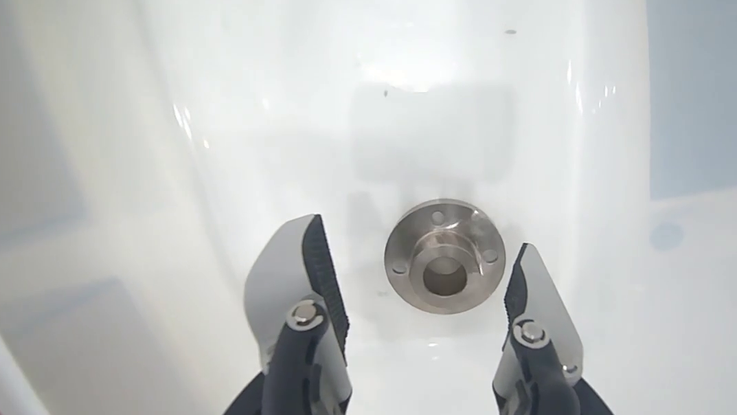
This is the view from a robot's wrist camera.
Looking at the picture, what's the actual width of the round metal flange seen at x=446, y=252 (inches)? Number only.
2.1
